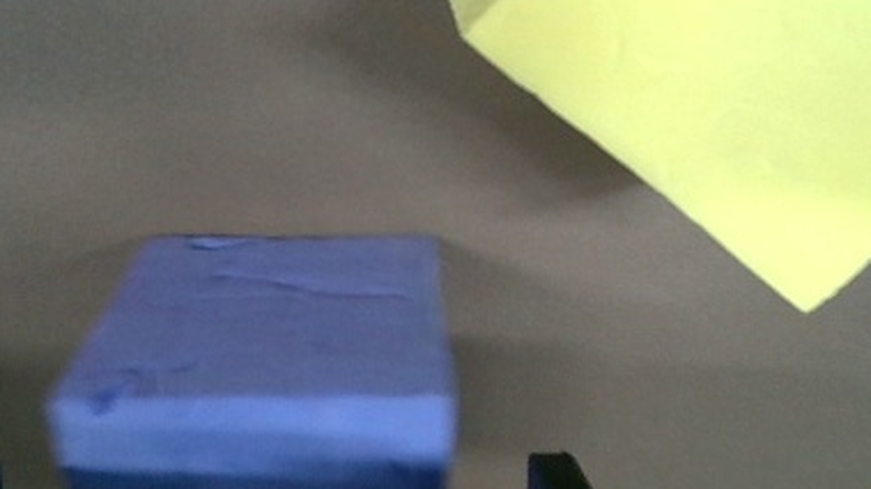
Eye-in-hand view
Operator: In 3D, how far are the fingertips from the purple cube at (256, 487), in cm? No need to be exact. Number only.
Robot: 3
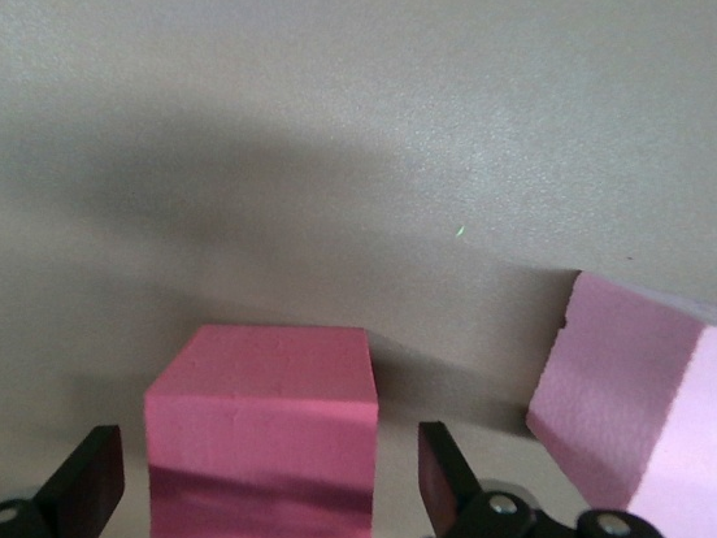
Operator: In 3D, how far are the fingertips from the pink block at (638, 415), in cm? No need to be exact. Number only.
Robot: 10
